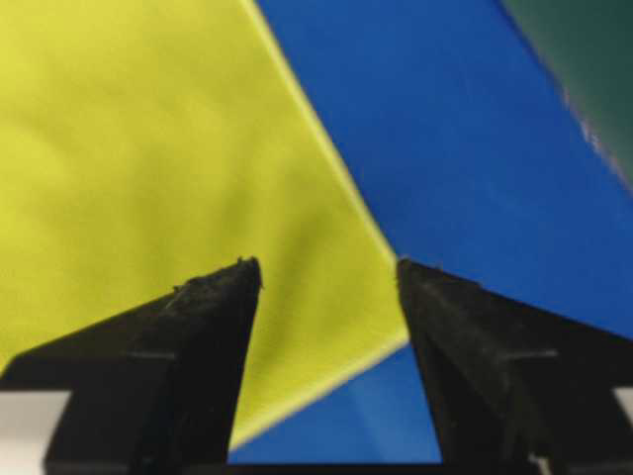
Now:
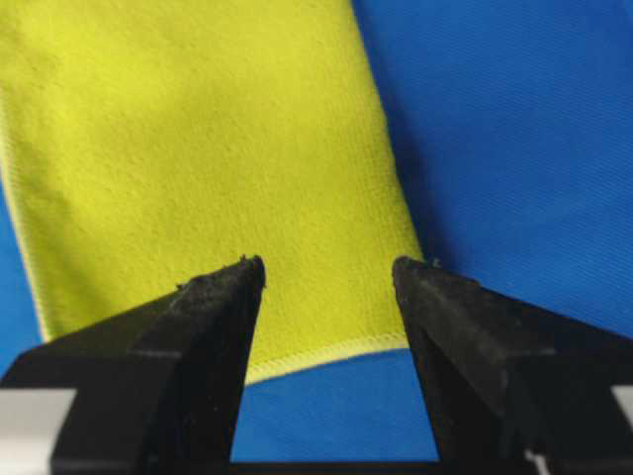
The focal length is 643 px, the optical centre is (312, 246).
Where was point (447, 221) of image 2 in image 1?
hidden
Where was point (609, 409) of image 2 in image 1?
on the gripper
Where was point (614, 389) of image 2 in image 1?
on the gripper
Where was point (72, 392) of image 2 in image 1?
on the gripper
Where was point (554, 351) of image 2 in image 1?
on the gripper
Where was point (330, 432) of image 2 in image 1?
out of view
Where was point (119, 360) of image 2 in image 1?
on the gripper
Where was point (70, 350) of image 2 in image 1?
on the gripper
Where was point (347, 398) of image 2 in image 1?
out of view
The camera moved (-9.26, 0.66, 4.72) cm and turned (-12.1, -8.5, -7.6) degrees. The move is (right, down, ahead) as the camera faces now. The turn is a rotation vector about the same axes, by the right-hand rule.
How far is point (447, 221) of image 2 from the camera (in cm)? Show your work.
Match in image 1: hidden, so can't triangulate
Depth by eye ≈ 24.7 cm
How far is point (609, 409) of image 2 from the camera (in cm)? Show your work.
Match in image 1: it moves with the camera, so can't triangulate
Depth by eye ≈ 7.3 cm
